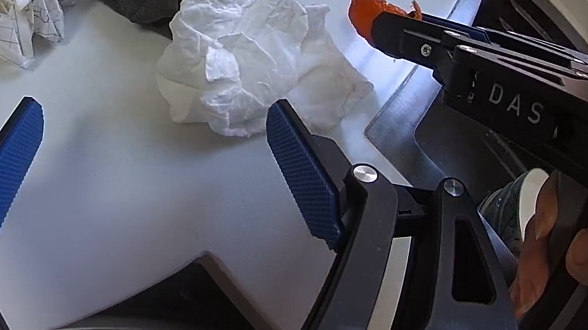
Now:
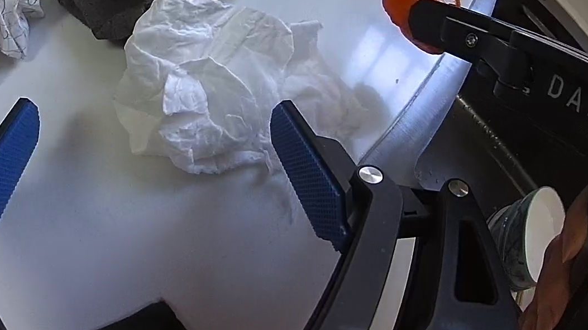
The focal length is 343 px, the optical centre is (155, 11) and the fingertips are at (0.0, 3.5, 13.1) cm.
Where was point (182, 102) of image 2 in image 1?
[220, 70]
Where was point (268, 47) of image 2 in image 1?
[286, 26]
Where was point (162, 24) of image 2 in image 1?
[204, 3]
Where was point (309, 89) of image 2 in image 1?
[320, 65]
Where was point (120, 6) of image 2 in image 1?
out of view
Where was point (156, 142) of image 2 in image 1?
[196, 109]
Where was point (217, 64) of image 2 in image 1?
[247, 39]
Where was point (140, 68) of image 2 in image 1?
[184, 41]
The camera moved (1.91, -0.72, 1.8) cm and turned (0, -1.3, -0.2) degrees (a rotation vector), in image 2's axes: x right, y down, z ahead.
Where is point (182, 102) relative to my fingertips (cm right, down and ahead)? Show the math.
Same point in image 1: (220, 70)
Lens distortion: small
With the camera's turn undone = (220, 70) rotated by (0, 1.3, 0.2) degrees = (228, 71)
Disparity in x = 228 − 182 = 46 px
Pixels from centre = 228 − 155 = 73 px
Depth = (focal length × move right − pixels from centre × move ahead) ÷ disparity = (343 × 1.91 − 73 × 1.8) ÷ 46 = (655.13 − 131.4) ÷ 46 = 523.73 ÷ 46 = 11.4 cm
Right of the camera = (x − centre x) × depth ÷ focal length = (182 − 155) × 11.4 ÷ 343 = 0.9 cm
Down from the camera = (y − centre y) × depth ÷ focal length = (102 − 11) × 11.4 ÷ 343 = 3.0 cm
From the fingertips = (right, down, depth) − fingertips = (0.9, 3.0, 11.4) − (0.0, 3.5, 13.1) = (0.9, -0.5, -1.7) cm
Between the fingers? yes
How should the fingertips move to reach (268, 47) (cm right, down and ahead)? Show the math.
Same point in image 1: (286, 26)
Lens distortion: too large to triangulate
Estimated depth ≈ 13.2 cm
Right of the camera ≈ 4.5 cm
Down from the camera ≈ 1.4 cm
From the fingertips = (right, down, depth) − fingertips = (4.5, 1.4, 13.2) − (0.0, 3.5, 13.1) = (4.5, -2.1, 0.1) cm
Between the fingers? no
